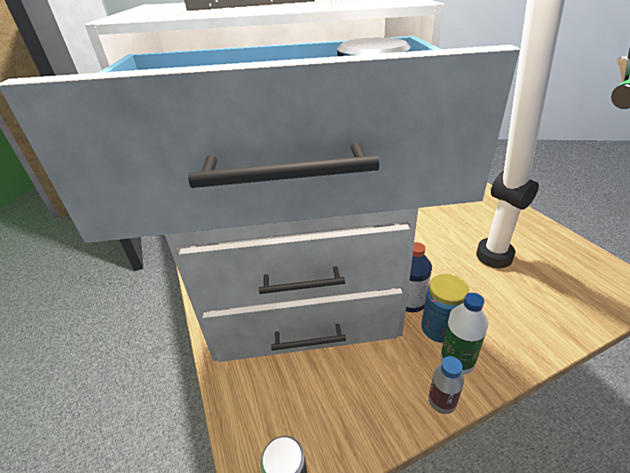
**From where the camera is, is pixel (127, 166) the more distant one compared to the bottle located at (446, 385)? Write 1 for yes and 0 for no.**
0

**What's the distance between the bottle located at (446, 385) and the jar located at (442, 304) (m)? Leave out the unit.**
0.141

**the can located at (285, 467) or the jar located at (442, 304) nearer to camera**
can

